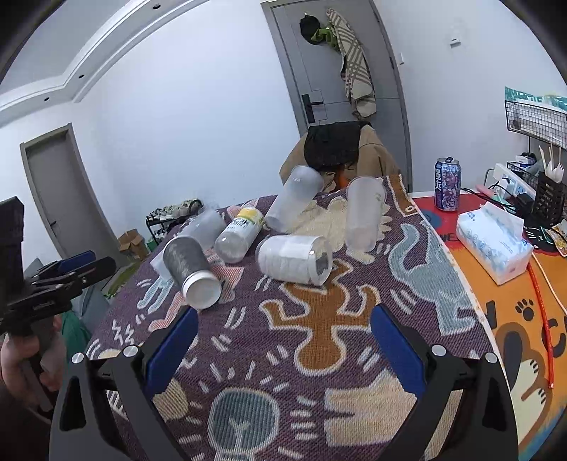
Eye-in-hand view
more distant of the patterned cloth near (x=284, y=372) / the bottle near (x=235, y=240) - The bottle.
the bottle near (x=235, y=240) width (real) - 0.058 m.
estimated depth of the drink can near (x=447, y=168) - 0.335 m.
